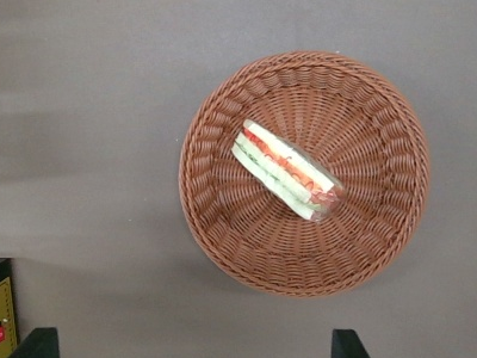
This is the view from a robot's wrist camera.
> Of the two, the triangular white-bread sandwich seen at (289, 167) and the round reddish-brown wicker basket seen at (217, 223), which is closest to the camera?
Closer: the triangular white-bread sandwich
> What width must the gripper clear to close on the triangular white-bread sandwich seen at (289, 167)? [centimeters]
Roughly 5.4 centimeters.
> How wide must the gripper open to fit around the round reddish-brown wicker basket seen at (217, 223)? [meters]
The round reddish-brown wicker basket seen at (217, 223): about 0.290 meters.
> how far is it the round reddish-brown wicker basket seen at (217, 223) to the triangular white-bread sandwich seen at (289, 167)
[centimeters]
They're about 13.9 centimeters apart.
